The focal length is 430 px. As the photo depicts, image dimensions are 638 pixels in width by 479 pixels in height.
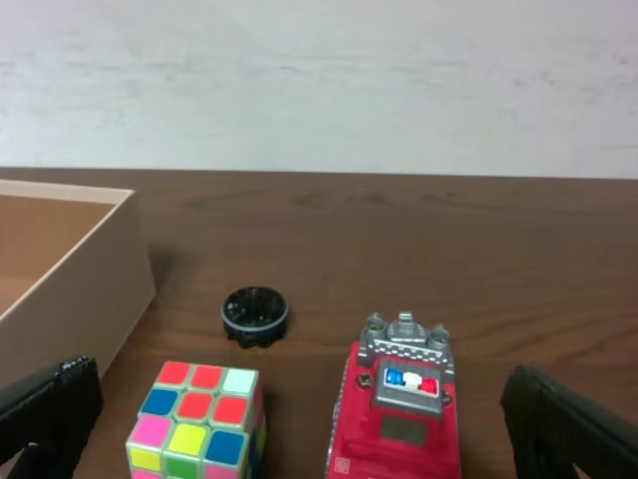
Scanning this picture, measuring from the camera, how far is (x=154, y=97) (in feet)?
1.84

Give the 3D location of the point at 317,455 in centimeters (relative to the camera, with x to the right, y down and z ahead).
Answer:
(-0.1, 12.9, 25.7)

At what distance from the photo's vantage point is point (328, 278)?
40.8 cm

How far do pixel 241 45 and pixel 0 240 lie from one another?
1.135 ft

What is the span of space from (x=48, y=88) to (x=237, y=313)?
1.457 feet

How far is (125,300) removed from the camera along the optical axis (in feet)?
1.07

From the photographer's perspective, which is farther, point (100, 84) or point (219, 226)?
point (100, 84)

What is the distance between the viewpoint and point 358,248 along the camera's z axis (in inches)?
17.98

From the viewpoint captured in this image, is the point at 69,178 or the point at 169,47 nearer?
the point at 169,47

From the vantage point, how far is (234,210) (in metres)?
0.51

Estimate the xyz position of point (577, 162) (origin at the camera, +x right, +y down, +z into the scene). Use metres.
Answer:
(0.373, -0.110, 0.636)

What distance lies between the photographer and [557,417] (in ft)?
0.26

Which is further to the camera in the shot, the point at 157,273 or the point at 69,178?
the point at 69,178

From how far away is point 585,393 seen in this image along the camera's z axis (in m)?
0.31

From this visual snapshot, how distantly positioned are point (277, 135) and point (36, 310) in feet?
1.39

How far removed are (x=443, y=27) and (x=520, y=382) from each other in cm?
53.6

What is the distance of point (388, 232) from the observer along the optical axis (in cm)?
48.7
